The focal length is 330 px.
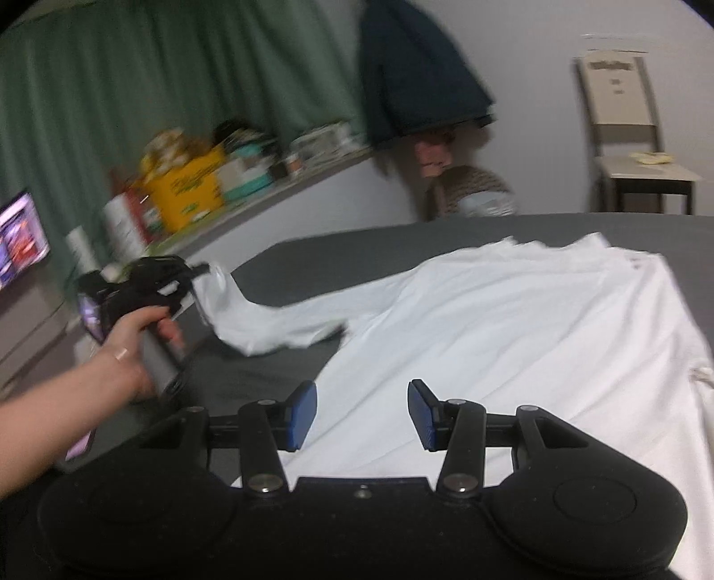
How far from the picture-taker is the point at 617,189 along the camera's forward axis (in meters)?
0.903

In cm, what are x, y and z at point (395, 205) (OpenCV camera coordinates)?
(14.9, -53.1, 163.8)

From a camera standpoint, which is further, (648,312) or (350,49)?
(350,49)

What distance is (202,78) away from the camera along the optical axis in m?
1.228

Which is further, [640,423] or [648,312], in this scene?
[648,312]

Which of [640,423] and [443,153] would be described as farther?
[443,153]

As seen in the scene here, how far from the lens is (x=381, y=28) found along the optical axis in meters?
1.027

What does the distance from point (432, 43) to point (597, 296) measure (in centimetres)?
129.7

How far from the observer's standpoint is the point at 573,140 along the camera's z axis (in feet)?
4.026

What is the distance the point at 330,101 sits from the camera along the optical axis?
123.2cm

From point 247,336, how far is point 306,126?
1.269 m

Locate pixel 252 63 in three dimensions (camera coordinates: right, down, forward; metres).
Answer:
(-0.562, -1.218, 1.239)

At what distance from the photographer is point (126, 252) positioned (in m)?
0.667

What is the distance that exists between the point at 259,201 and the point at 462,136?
1170 millimetres

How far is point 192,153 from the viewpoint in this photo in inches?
41.69

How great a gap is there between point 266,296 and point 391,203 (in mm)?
1160

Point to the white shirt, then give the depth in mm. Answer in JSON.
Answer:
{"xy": [513, 321], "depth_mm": 325}

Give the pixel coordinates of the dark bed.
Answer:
(313,241)

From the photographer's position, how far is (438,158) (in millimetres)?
1328
